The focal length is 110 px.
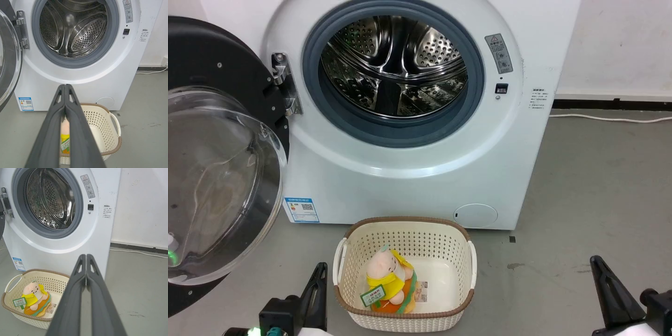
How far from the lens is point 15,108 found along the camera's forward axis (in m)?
0.68

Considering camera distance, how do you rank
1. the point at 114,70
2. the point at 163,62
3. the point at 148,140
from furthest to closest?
the point at 163,62, the point at 148,140, the point at 114,70

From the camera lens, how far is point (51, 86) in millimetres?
555

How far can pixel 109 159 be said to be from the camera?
530 millimetres

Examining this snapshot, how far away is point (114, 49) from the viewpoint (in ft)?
1.68

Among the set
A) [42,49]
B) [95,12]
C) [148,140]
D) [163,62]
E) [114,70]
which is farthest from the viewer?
[163,62]

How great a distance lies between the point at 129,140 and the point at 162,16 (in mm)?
988

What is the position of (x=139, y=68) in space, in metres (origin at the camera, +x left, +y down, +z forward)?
(-0.544, -0.160, 1.212)

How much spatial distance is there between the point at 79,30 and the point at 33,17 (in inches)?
17.28

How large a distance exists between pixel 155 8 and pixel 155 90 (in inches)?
28.65

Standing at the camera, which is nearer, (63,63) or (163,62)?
(63,63)

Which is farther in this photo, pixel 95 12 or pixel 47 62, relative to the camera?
pixel 95 12

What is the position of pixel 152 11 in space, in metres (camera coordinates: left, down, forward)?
(-0.245, -0.261, 0.425)

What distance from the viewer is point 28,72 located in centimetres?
49.3

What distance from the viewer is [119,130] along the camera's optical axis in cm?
46.3

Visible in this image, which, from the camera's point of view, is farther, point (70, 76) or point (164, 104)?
point (164, 104)

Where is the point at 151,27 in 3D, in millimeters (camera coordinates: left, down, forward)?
(-256, -215, 457)

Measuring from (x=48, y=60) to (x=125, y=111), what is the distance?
0.58 meters

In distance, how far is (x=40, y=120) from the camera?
633 millimetres

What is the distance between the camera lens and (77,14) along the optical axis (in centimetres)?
72.1

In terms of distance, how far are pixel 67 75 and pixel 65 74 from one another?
13 millimetres

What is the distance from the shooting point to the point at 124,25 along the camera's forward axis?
1.502ft
